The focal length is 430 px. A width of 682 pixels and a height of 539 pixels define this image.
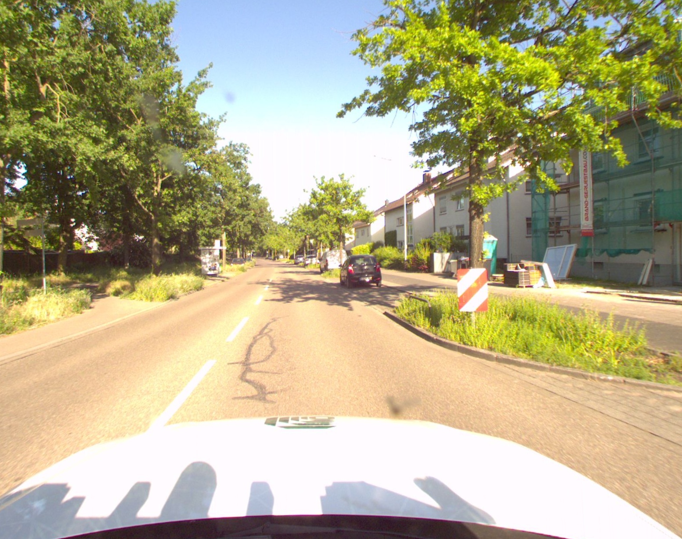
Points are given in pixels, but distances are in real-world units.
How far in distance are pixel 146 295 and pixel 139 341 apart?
26.4 ft

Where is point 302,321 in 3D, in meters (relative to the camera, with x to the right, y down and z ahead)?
(-0.96, 1.18, 9.92)

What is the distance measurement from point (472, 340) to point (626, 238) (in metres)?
16.2

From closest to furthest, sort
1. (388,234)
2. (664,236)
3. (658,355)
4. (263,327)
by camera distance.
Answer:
(658,355), (263,327), (664,236), (388,234)

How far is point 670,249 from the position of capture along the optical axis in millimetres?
17746

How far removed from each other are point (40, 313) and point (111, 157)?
176 inches

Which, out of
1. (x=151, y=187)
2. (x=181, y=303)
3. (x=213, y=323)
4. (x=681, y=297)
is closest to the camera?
(x=213, y=323)

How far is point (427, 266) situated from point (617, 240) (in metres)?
11.2

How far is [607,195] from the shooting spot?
20.7 metres

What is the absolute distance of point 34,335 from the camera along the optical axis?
27.9 feet

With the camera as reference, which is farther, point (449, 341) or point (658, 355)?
point (449, 341)

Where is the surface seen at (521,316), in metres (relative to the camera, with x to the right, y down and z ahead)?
(3.22, 0.83, 8.35)

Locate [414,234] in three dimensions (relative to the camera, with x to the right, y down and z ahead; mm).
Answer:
(7767, -3920, 48600)

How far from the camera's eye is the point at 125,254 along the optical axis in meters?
43.4

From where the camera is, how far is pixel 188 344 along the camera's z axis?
744cm

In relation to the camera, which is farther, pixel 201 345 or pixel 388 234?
pixel 388 234

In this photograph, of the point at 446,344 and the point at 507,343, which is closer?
the point at 507,343

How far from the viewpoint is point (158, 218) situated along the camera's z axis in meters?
20.7

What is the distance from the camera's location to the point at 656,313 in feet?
32.0

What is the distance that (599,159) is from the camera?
64.1 ft

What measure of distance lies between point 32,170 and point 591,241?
90.2ft

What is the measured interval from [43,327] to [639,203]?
21769 mm

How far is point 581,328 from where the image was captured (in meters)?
7.06
